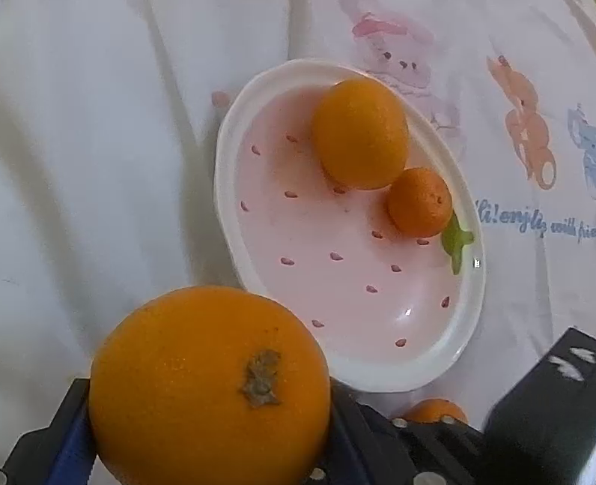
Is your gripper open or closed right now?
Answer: It is closed around an orange.
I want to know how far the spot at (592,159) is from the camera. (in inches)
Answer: Roughly 18.9 inches from the viewpoint.
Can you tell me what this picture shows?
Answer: A dark gripper holds a large orange near a pink strawberry-pattern plate with two orange fruits on it, on a white cloth printed with cartoon animals.
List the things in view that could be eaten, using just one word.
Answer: Oranges
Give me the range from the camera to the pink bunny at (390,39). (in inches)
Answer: Maybe 13.4 inches.
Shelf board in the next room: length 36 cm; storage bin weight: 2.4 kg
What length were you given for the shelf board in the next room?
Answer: 36 cm
